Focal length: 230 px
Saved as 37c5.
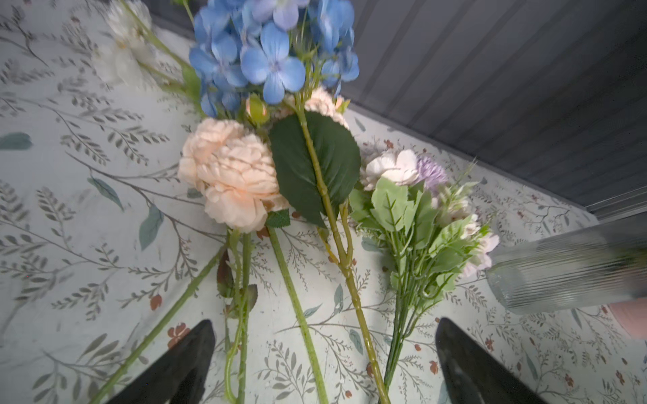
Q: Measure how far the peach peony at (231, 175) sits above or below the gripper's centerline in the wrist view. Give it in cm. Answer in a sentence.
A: In the wrist view, the vertical jog that puts the tool tip in line with the peach peony at (231, 175) is 3.2 cm up.
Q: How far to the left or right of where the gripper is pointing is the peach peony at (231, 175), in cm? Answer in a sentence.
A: For the fingers to line up with the peach peony at (231, 175), the hand should shift 6.4 cm left.
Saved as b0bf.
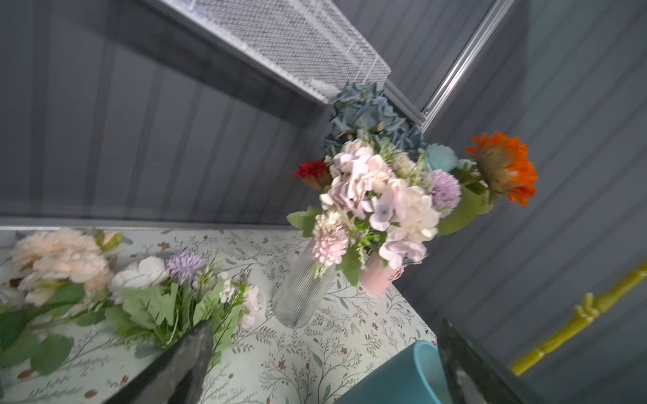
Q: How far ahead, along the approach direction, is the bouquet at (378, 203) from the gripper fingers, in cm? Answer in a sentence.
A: Counting only the direction the gripper points, the bouquet at (378, 203) is ahead of the jaw tips by 15.4 cm.
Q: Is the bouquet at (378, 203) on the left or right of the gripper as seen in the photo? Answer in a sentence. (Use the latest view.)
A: Compared with the jaws, the bouquet at (378, 203) is off to the right.
